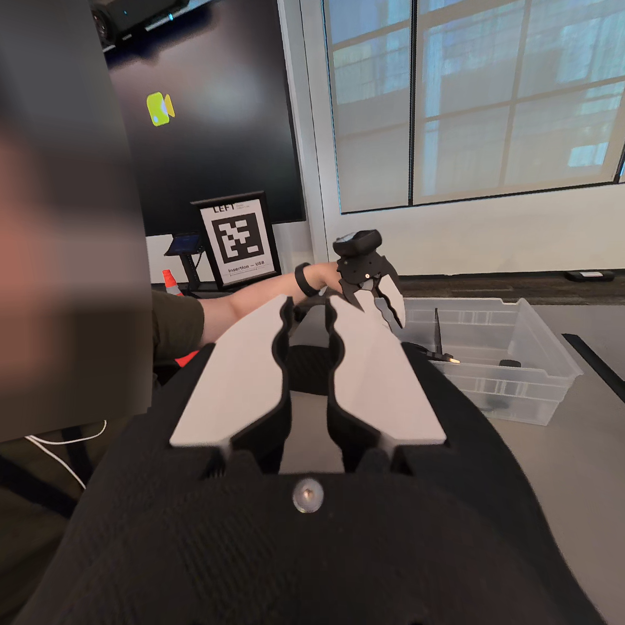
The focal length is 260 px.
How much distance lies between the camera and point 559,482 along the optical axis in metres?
0.296

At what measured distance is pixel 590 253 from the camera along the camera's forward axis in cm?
230.5

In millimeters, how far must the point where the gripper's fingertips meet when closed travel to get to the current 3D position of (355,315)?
41

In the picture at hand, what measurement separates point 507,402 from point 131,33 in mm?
2104

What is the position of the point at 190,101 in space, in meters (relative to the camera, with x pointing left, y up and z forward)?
(0.637, 1.101, 1.370)

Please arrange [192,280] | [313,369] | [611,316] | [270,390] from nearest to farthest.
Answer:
[270,390], [313,369], [611,316], [192,280]

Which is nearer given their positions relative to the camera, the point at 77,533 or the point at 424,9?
the point at 77,533

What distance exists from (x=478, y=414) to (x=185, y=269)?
219.0 centimetres

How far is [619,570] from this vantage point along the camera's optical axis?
229mm

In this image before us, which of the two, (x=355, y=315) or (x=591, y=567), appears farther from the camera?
(x=591, y=567)

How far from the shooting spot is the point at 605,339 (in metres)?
0.497

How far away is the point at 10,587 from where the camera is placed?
26.6 cm

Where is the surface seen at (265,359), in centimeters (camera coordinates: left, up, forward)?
(1.6, -1.6, 8.8)

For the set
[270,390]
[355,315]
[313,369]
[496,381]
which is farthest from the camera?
[313,369]

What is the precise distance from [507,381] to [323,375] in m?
0.282

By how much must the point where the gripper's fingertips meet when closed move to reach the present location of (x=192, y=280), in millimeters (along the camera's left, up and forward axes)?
(925, 240, 1875)

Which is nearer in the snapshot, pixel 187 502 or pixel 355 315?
pixel 187 502

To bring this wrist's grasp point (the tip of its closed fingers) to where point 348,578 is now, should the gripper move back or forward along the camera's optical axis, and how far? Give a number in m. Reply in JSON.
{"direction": "back", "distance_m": 0.105}

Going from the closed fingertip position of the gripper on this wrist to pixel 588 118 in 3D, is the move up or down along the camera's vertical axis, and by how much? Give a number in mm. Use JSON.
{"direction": "up", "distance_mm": 1486}

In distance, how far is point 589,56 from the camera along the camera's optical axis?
1892 mm

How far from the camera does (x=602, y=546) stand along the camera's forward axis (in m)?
0.245

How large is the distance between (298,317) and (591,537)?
186.3 centimetres

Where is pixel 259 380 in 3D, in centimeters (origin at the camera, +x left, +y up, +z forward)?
(1.6, -2.1, 8.0)

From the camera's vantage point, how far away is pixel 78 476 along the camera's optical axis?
0.327 m

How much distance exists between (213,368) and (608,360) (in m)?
0.651

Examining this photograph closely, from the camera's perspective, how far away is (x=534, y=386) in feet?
1.083

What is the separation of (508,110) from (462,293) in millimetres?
1515
